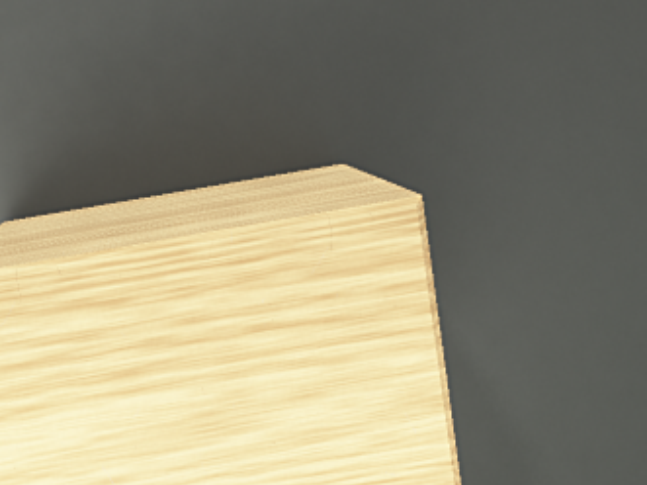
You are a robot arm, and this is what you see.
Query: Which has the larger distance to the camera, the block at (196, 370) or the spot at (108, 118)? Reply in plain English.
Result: Farther: the spot at (108, 118)
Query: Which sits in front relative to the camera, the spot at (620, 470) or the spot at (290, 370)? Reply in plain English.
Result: The spot at (290, 370) sits closer.
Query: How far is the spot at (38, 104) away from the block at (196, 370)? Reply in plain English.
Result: I get 9.9 centimetres.
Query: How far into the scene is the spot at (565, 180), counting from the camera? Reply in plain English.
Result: Roughly 25.9 centimetres.
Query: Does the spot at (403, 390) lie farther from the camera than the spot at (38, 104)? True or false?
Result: False
